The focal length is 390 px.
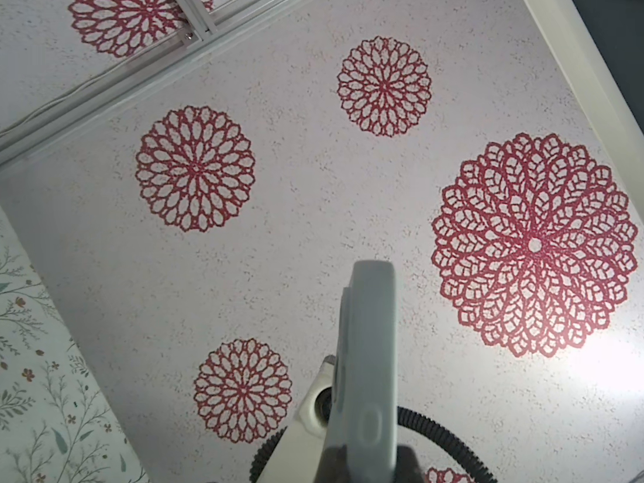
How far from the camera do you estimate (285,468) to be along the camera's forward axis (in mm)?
203

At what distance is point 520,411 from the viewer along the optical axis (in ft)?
2.20

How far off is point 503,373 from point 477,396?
0.06 metres

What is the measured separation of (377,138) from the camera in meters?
0.70

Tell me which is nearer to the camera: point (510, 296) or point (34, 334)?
point (34, 334)

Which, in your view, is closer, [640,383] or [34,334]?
[34,334]

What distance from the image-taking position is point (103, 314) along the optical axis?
734mm

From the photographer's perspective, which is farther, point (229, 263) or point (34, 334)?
point (229, 263)

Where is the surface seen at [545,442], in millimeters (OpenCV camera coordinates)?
(406, 342, 666)

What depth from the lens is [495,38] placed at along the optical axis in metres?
0.68

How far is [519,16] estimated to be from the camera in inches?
26.77

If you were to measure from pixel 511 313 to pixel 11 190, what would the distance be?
2.935ft

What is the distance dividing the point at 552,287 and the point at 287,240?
1.595 ft

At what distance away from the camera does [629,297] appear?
2.161 ft

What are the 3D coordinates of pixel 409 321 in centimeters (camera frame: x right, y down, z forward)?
(15.9, 13.5, 69.1)

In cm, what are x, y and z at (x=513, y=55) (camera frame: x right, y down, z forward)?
(34.9, -31.6, 68.0)

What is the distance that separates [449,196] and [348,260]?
21.1 cm

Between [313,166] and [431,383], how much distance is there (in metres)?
0.42

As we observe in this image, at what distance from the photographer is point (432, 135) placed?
2.264ft

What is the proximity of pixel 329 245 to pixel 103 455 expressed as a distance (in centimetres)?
43.6

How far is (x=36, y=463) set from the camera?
0.51 m
